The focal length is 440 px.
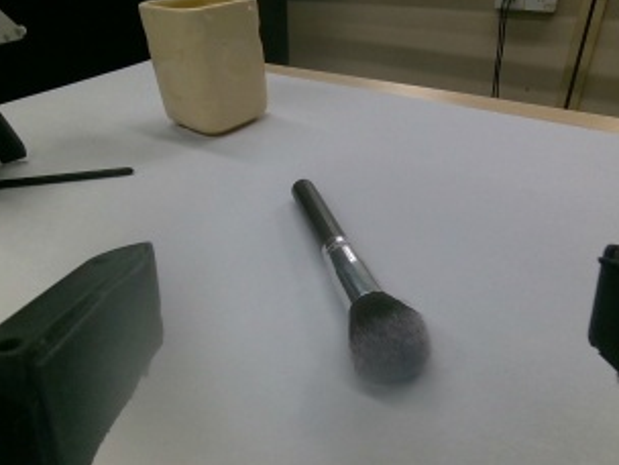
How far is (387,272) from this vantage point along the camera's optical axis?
0.799 ft

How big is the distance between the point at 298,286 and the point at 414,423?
9.4cm

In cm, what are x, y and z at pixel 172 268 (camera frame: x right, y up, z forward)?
(-7.9, -2.1, 26.0)

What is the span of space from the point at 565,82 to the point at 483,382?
1.420 metres

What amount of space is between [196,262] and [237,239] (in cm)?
2.9

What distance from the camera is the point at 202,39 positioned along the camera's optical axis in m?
0.362

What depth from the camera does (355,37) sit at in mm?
1570

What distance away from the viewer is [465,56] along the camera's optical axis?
140.4 cm

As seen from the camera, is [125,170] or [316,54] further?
[316,54]

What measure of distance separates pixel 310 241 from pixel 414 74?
142.4 cm

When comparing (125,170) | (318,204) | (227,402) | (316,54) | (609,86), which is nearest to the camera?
(227,402)

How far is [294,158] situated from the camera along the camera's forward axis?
36.7 cm

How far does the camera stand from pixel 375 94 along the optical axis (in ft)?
1.584

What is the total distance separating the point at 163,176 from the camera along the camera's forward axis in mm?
355

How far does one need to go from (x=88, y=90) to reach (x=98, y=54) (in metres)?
0.403

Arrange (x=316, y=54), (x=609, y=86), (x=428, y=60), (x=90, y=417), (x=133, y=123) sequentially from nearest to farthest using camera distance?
1. (x=90, y=417)
2. (x=133, y=123)
3. (x=609, y=86)
4. (x=428, y=60)
5. (x=316, y=54)

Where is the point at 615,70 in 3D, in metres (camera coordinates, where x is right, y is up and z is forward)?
(0.886, 0.468, 1.218)

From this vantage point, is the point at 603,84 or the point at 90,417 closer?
the point at 90,417

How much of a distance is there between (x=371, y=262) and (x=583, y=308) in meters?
0.109

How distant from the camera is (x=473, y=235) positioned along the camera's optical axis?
263mm

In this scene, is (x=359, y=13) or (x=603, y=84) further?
(x=359, y=13)

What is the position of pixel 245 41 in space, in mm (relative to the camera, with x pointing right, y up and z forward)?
(-56, 167, 389)

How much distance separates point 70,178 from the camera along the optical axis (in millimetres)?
360
